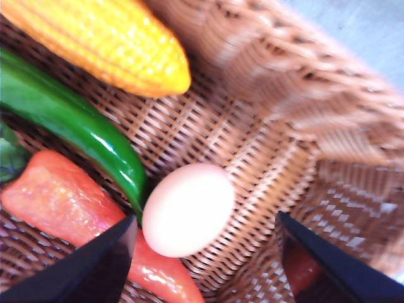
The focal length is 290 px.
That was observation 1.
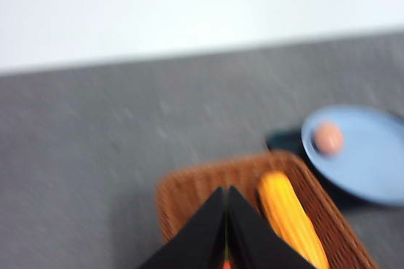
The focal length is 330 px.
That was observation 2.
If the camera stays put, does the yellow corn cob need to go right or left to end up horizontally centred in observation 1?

right

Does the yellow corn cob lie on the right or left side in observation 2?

right

